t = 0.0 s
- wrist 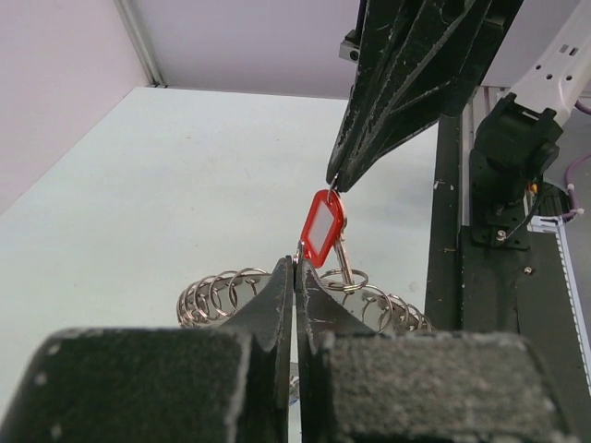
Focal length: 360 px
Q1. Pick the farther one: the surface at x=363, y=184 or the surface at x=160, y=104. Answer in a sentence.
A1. The surface at x=160, y=104 is further.

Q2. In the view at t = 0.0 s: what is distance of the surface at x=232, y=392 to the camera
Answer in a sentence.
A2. That's 3.2 cm.

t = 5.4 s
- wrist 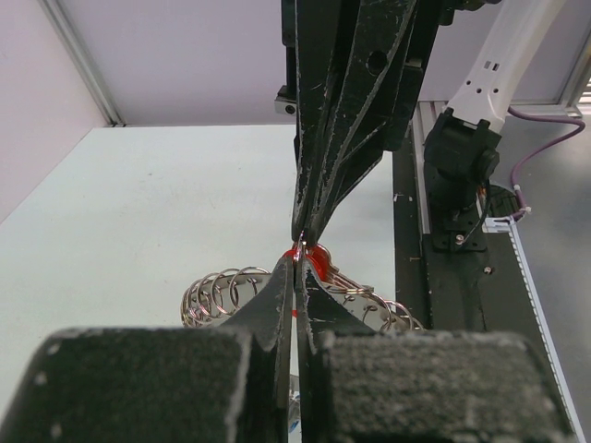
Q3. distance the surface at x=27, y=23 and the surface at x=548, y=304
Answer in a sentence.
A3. I get 100.3 cm.

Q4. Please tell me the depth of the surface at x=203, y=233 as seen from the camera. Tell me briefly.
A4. Around 57.9 cm.

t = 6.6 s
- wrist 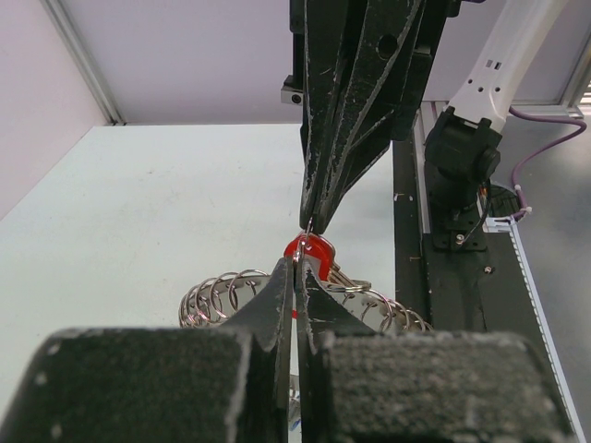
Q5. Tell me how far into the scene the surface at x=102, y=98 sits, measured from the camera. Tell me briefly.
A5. Maybe 87.9 cm.

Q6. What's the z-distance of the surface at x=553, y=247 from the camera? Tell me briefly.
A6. 49.1 cm from the camera.

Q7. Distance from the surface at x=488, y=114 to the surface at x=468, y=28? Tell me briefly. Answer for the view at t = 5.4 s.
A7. Somewhere around 34.2 cm.

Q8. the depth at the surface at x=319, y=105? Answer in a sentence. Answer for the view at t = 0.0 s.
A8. It's roughly 74.2 cm from the lens.

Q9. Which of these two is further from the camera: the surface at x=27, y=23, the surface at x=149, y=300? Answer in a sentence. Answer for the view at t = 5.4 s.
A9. That would be the surface at x=27, y=23.

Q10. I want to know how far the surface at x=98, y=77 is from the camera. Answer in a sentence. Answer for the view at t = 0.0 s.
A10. I'd say 76.6 cm.

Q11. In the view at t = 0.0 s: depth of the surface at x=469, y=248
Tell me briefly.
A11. Approximately 47.8 cm.

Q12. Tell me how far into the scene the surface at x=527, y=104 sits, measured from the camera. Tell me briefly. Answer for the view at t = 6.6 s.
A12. Looks like 73.9 cm.

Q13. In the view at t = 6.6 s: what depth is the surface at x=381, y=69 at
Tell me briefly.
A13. 15.4 cm.

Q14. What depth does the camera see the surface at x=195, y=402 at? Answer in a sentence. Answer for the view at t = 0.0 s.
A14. Its depth is about 3.1 cm.

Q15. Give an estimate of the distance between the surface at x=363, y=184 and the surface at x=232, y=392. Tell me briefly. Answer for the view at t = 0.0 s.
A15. Straight line: 56.6 cm.

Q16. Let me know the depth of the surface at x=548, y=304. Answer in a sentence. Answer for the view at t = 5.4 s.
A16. The depth is 43.5 cm.

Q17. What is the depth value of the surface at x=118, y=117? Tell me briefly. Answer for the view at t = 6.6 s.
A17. Looks like 92.6 cm.

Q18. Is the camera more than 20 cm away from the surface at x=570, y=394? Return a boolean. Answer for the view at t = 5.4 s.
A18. True

